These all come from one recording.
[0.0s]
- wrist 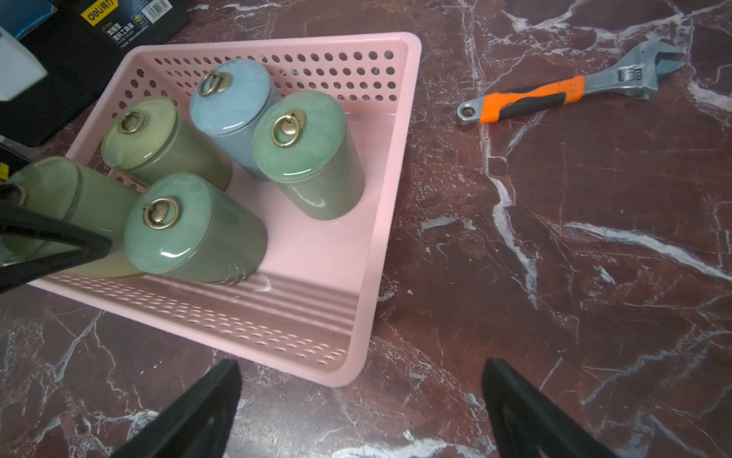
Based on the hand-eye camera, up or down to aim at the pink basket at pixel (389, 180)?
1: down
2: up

2

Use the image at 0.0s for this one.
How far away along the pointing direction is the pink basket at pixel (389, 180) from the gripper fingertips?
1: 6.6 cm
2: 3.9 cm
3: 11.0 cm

3

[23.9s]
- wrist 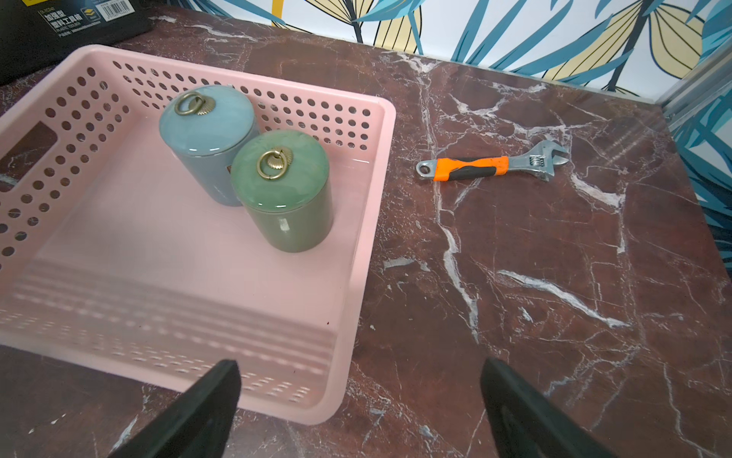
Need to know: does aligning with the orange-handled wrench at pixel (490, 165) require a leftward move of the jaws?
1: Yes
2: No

2

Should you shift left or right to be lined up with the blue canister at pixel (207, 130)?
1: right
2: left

2

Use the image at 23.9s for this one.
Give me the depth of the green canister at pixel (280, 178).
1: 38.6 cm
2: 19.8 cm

2

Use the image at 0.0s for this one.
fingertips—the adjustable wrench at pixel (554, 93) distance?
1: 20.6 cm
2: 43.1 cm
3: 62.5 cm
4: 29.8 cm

4

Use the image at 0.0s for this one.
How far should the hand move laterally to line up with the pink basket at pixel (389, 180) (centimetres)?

1.9 cm to the right

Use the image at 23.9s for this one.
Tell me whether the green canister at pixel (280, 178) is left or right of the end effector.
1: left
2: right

1

